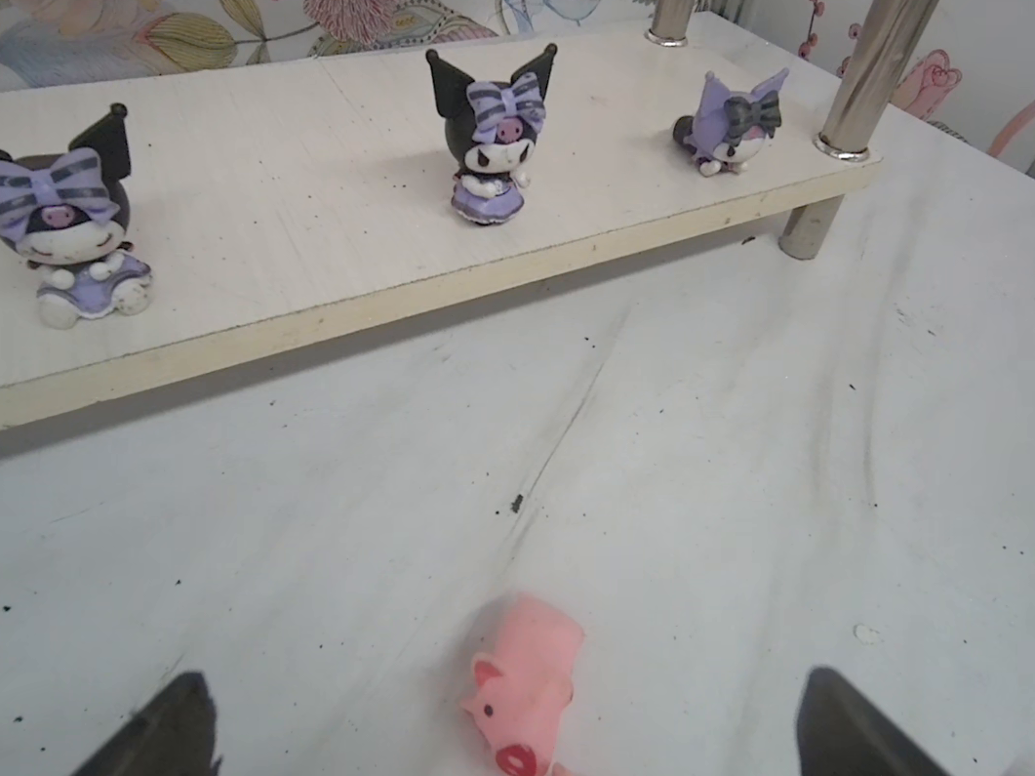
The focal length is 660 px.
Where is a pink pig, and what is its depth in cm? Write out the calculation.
Pixel: (521, 675)
Edge pixels: (473, 672), (569, 701)
Size in the image = sqrt((569 - 473)^2 + (701 - 672)^2) = 100 px
True size ≈ 2.9 cm
Distance = focal length * true size / size in the image = 660 * 2.9 / 100 = 19.1 cm
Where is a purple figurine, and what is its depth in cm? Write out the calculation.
Pixel: (736, 122)
Edge pixels: (702, 94), (770, 137)
Size in the image = sqrt((770 - 702)^2 + (137 - 94)^2) = 80 px
True size ≈ 3.9 cm
Distance = focal length * true size / size in the image = 660 * 3.9 / 80 = 32.2 cm
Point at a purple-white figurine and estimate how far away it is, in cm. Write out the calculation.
Pixel: (495, 110)
Edge pixels: (492, 80), (499, 222)
Size in the image = sqrt((499 - 492)^2 + (222 - 80)^2) = 142 px
True size ≈ 5.5 cm
Distance = focal length * true size / size in the image = 660 * 5.5 / 142 = 25.6 cm
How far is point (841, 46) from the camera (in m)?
0.720
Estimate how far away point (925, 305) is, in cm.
39.3
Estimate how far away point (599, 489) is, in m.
0.273
